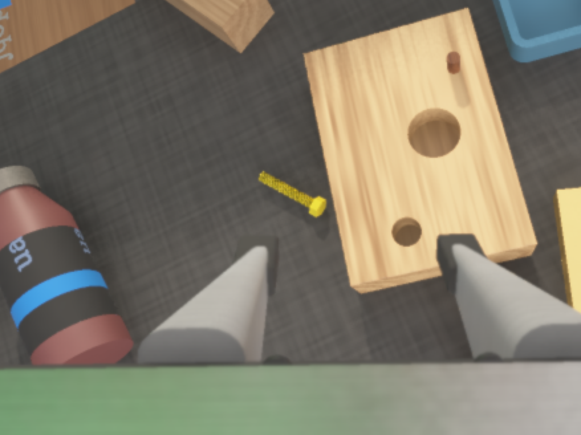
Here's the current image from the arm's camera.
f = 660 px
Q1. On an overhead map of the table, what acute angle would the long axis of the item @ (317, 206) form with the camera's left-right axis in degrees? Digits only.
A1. 32

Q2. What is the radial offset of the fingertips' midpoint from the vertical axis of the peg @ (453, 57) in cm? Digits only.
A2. 12

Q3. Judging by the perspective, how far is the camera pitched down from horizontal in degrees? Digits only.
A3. 70

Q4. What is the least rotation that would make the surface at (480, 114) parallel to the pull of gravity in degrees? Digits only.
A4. 90

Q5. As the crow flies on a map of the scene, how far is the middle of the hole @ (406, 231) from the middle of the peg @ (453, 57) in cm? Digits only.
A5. 9

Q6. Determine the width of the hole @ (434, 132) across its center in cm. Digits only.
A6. 3

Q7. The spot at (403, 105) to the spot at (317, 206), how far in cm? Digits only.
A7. 7

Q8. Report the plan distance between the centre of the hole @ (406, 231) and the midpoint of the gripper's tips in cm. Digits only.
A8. 3

